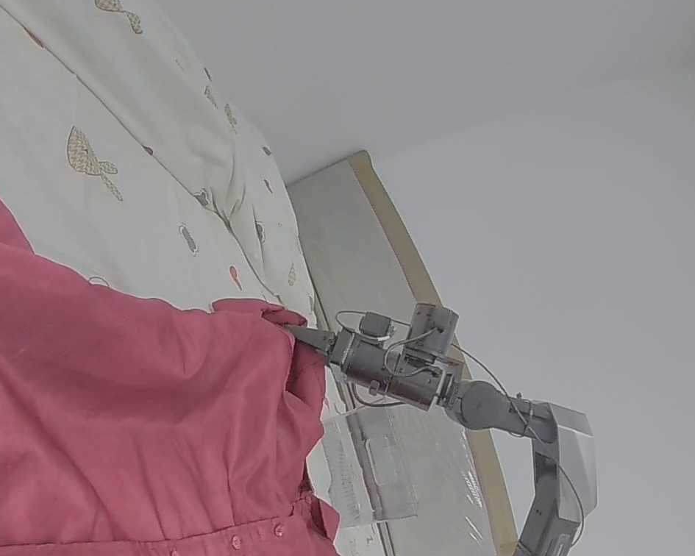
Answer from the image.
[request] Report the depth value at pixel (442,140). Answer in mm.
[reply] 1715 mm
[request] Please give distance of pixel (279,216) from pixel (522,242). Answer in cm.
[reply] 99.0 cm
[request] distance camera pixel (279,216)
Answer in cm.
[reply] 99.2 cm
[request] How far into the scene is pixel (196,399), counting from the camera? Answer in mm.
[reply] 276 mm
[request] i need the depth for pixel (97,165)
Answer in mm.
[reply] 327 mm
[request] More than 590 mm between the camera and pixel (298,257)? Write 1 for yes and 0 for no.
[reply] 1
